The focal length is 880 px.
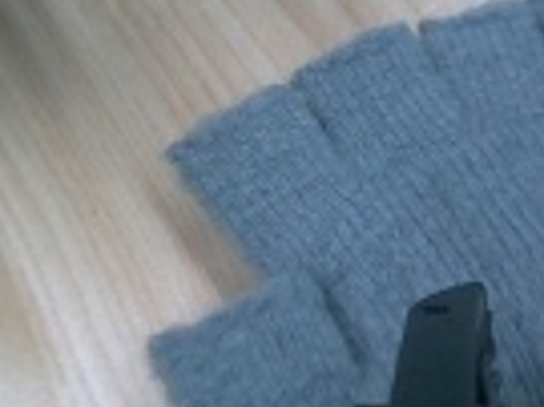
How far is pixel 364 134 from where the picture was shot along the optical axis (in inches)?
6.38

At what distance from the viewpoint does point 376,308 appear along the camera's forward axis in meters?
0.148

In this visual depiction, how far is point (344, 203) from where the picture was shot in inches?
6.26

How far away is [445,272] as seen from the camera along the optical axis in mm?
150

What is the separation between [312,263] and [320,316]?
0.012 meters

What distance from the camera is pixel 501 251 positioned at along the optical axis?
0.488ft

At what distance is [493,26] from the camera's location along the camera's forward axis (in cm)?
17.2

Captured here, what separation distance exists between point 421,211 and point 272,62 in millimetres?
50

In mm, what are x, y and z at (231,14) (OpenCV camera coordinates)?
(-7, -39, 192)

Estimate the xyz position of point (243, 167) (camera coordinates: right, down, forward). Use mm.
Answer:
(-4, -6, 162)

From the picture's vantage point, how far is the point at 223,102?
0.185 meters

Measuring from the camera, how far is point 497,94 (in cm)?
16.4

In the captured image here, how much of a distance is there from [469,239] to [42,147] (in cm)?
8.7

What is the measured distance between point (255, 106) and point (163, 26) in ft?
0.127

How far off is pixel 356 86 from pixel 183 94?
0.039 m

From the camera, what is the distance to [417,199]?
156 mm

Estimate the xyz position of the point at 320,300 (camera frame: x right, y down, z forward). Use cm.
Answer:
(0.8, 1.6, 14.6)
